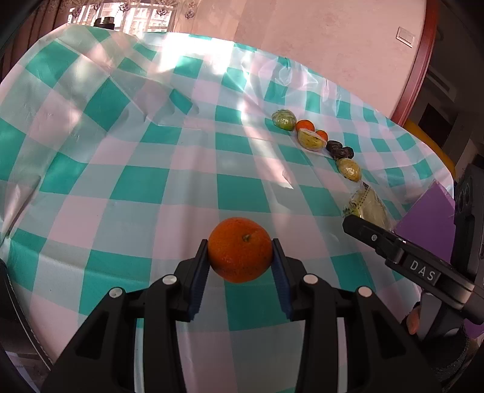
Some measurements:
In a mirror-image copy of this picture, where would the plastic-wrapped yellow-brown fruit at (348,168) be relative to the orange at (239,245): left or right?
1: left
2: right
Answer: 1
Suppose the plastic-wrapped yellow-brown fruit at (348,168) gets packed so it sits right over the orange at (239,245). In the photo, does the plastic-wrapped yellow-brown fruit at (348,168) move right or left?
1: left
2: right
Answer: 1
